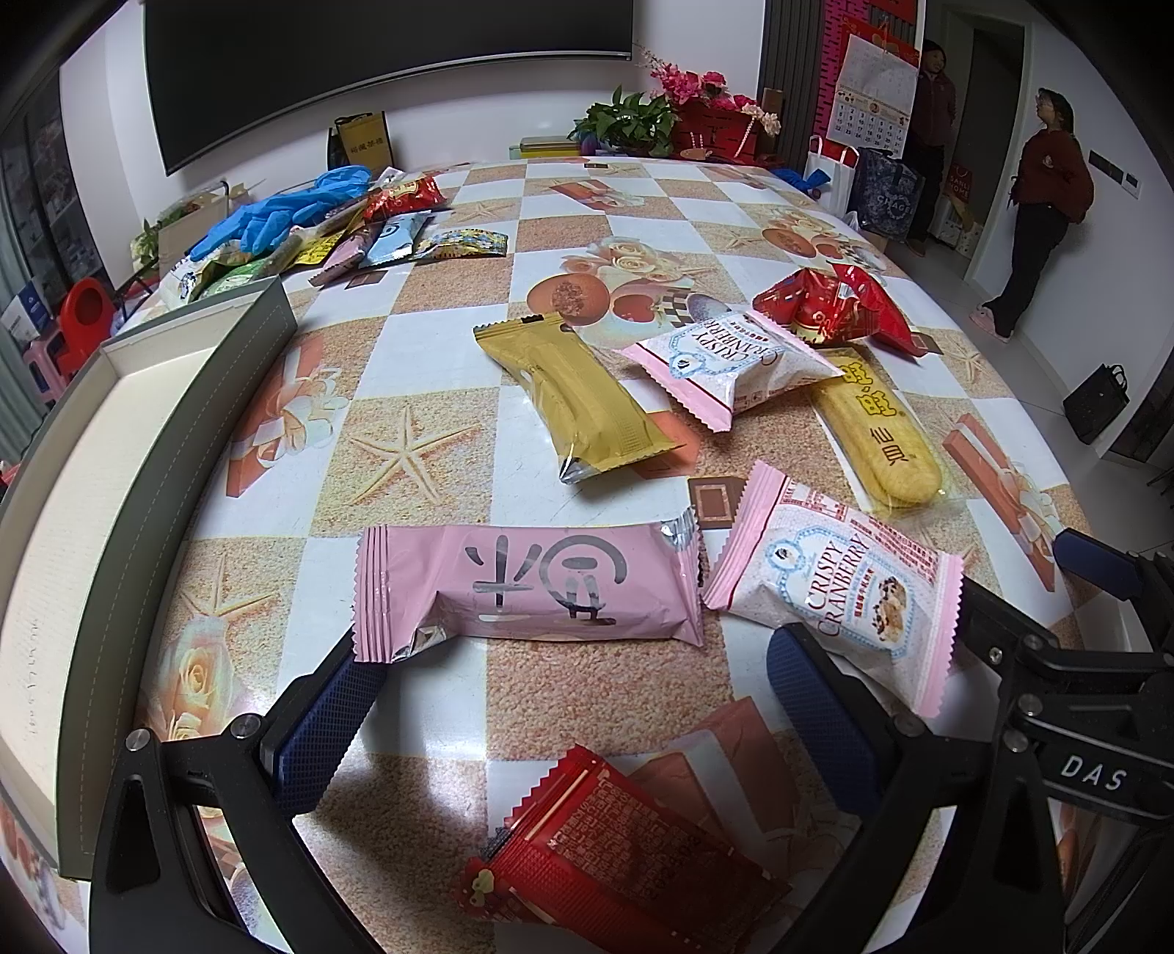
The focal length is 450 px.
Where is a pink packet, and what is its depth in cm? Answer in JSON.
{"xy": [425, 584], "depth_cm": 10.3}
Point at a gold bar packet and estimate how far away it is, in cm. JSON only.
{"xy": [593, 419], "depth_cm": 13.5}
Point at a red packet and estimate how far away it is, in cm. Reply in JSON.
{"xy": [588, 856], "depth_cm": 6.8}
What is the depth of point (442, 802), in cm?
8.6
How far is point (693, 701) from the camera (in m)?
0.10
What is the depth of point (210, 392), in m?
0.14
